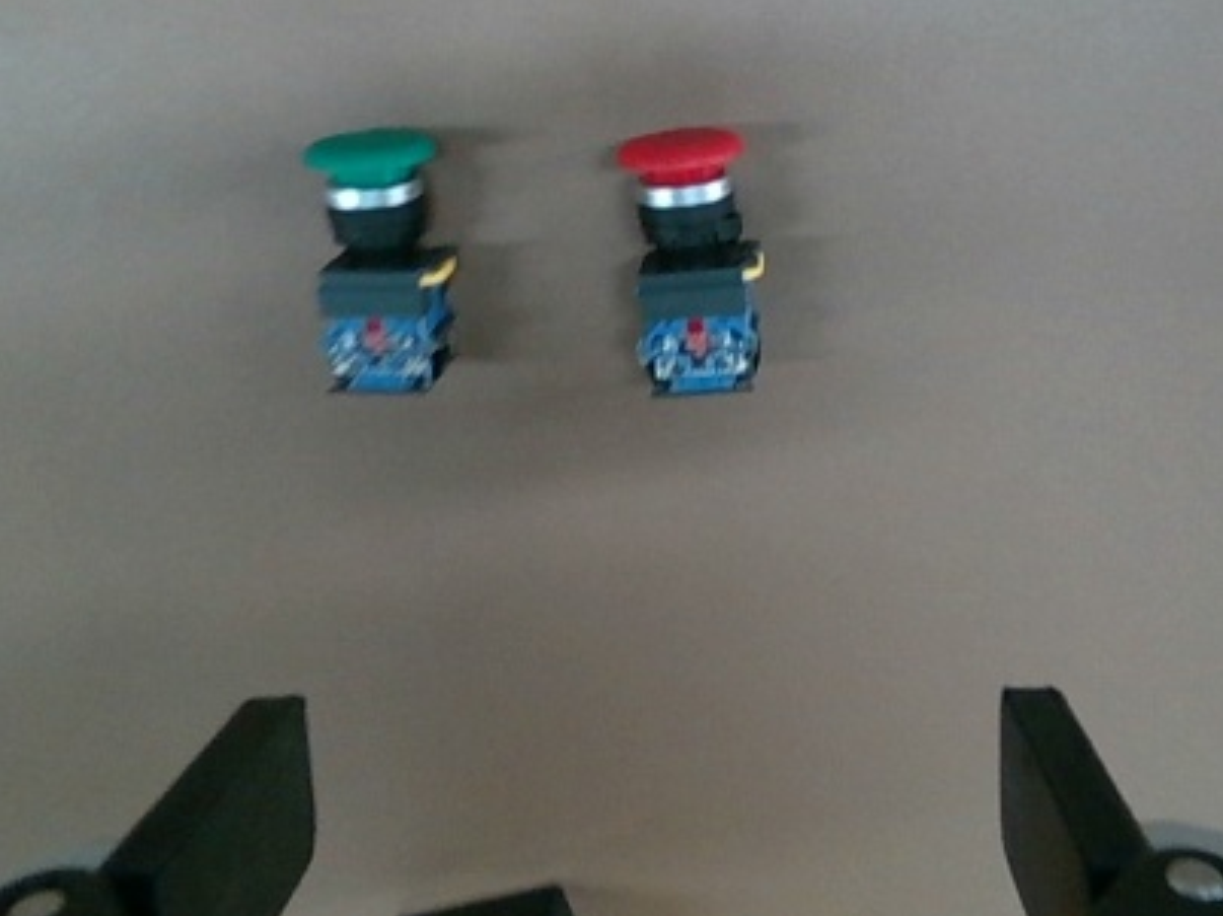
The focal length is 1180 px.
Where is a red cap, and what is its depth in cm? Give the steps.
Position in the image: (682, 156)
Edges: (619, 158), (731, 158)
Size in the image = 731 - 619 = 112 px
Physical size: about 3.3 cm
Depth = focal length * physical size / size in the image = 1180 * 3.3 / 112 = 34.8 cm
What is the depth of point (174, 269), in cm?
38.9
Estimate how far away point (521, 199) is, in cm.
37.8
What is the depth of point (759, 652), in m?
0.415
